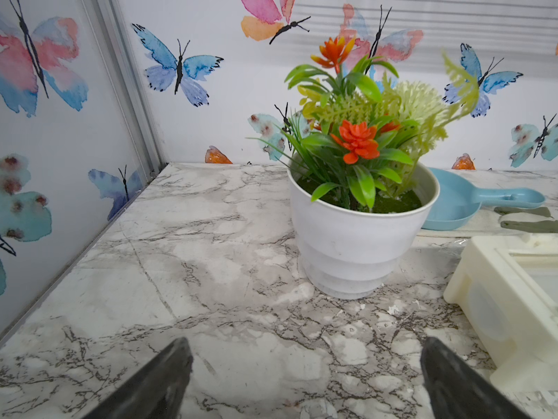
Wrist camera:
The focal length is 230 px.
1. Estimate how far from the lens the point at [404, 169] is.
16.3 cm
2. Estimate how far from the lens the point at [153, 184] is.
41.9 cm
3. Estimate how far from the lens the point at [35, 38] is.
32.1 cm
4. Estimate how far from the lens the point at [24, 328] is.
22.6 cm
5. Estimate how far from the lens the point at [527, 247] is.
17.3 cm
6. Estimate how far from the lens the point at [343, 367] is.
18.6 cm
